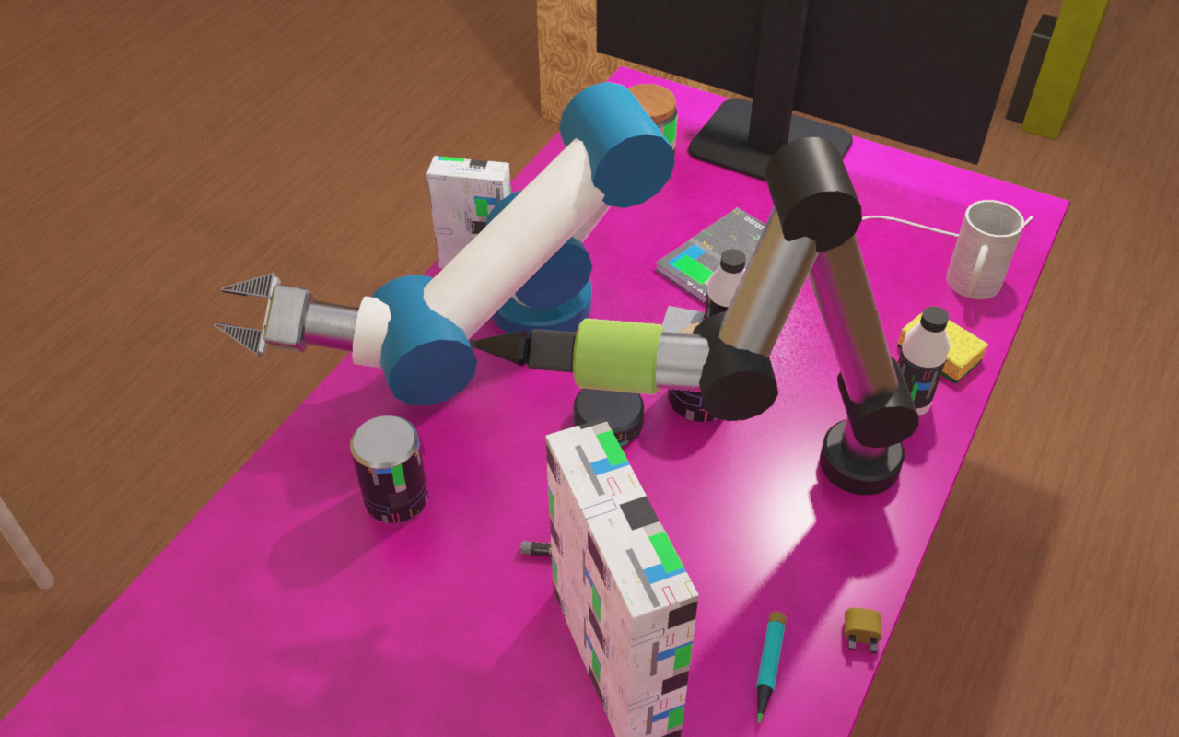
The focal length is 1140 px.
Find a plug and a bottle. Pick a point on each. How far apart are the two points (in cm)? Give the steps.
Plug: pixel (862, 627), depth ≈ 117.0 cm
Bottle: pixel (925, 356), depth ≈ 131.8 cm
Offset across the image ≈ 30.1 cm
Depth offset = 131.8 - 117.0 = 14.8 cm
Distance = √(offset across the image² + depth offset²) = √(30.1² + 14.8²) = 33.5 cm
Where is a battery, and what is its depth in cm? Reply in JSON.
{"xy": [536, 548], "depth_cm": 125.1}
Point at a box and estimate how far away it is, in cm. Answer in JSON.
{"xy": [463, 200], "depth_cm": 147.9}
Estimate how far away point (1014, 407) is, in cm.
231.9
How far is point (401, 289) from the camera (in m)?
1.318
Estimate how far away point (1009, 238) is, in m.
1.454
